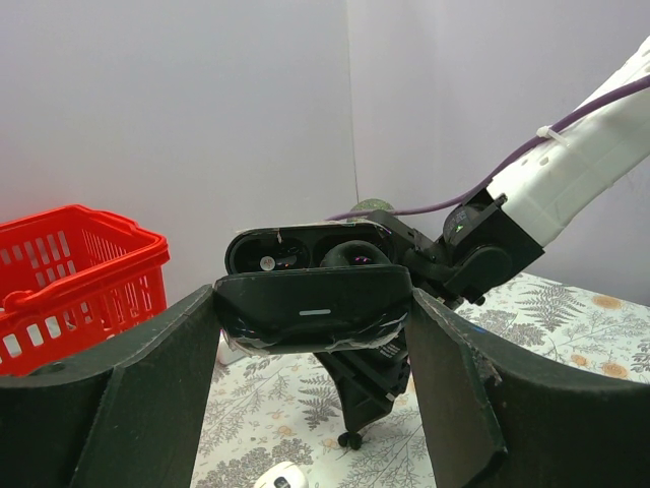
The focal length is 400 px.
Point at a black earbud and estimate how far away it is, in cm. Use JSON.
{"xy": [352, 253], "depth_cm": 14.4}
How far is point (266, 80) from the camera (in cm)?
81.9
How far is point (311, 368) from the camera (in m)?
0.580
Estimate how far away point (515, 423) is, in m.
0.066
